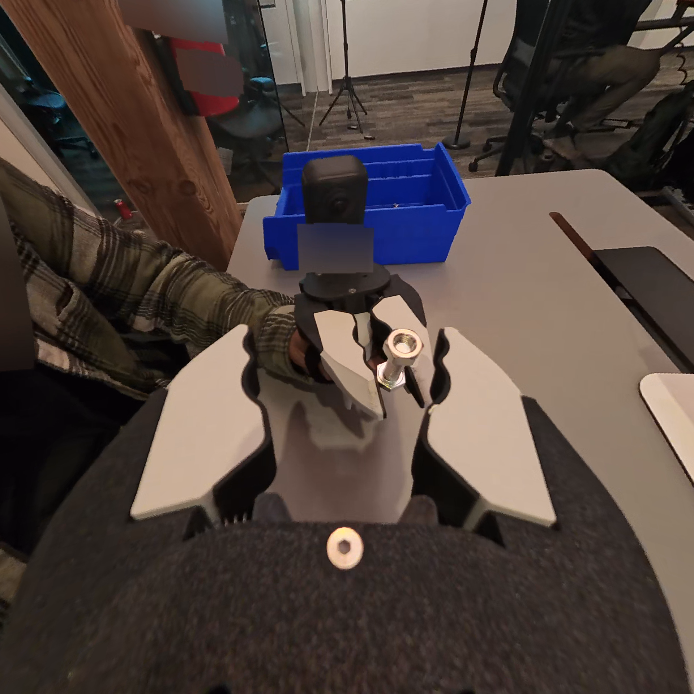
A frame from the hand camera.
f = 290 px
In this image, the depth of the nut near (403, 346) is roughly 14cm.
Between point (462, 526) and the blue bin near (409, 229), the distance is 41cm.
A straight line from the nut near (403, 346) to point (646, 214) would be 67cm long.
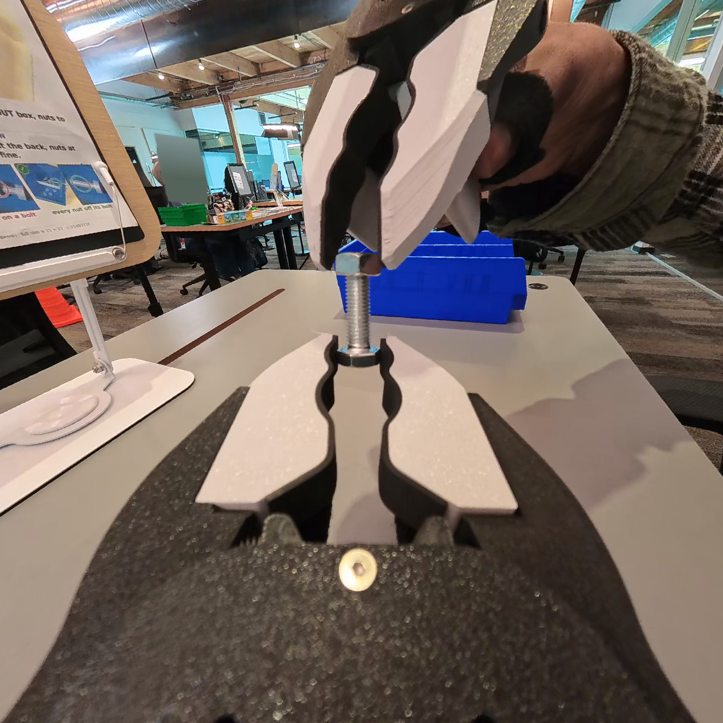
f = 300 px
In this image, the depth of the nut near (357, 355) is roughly 12cm.
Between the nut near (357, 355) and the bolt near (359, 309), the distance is 2cm.
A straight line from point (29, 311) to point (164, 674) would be 129cm long.
